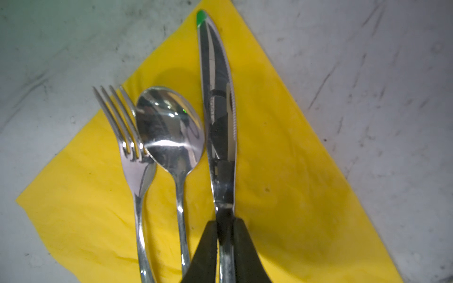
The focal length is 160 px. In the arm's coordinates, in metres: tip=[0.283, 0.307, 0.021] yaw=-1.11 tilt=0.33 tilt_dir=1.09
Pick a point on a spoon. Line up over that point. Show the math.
Spoon: at (171, 132)
Where the gripper would land: (221, 228)
Error right in the image ≈ -0.020 m
Error up in the image ≈ 0.056 m
Image right, in the arm's axes = (cos(yaw), sin(yaw)) = (cos(-1.11), sin(-1.11)) = (0.445, -0.896)
Image up, in the arm's axes = (-sin(yaw), cos(yaw)) = (0.896, 0.445)
Move = error right * image right + error up * image up = -0.020 * (0.445, -0.896) + 0.056 * (0.896, 0.445) = (0.041, 0.043) m
Target = tip + move = (0.283, 0.307) + (0.041, 0.043) = (0.324, 0.350) m
Length of the move = sqrt(0.041^2 + 0.043^2) = 0.059 m
Lined up before the move (within 0.02 m)? 0.059 >= 0.02, so no
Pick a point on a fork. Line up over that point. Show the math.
Fork: at (137, 171)
Where the gripper would land: (221, 228)
Error right in the image ≈ -0.051 m
Error up in the image ≈ 0.030 m
Image right, in the arm's axes = (cos(yaw), sin(yaw)) = (cos(-1.11), sin(-1.11)) = (0.445, -0.896)
Image up, in the arm's axes = (-sin(yaw), cos(yaw)) = (0.896, 0.445)
Move = error right * image right + error up * image up = -0.051 * (0.445, -0.896) + 0.030 * (0.896, 0.445) = (0.004, 0.059) m
Target = tip + move = (0.283, 0.307) + (0.004, 0.059) = (0.287, 0.366) m
Length of the move = sqrt(0.004^2 + 0.059^2) = 0.059 m
Lined up before the move (within 0.02 m)? 0.059 >= 0.02, so no
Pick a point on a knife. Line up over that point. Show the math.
Knife: at (218, 98)
Where the gripper would land: (221, 228)
Error right in the image ≈ 0.000 m
Error up in the image ≈ 0.070 m
Image right, in the arm's axes = (cos(yaw), sin(yaw)) = (cos(-1.11), sin(-1.11)) = (0.445, -0.896)
Image up, in the arm's axes = (-sin(yaw), cos(yaw)) = (0.896, 0.445)
Move = error right * image right + error up * image up = 0.000 * (0.445, -0.896) + 0.070 * (0.896, 0.445) = (0.063, 0.031) m
Target = tip + move = (0.283, 0.307) + (0.063, 0.031) = (0.346, 0.338) m
Length of the move = sqrt(0.063^2 + 0.031^2) = 0.070 m
Lined up before the move (within 0.02 m)? 0.070 >= 0.02, so no
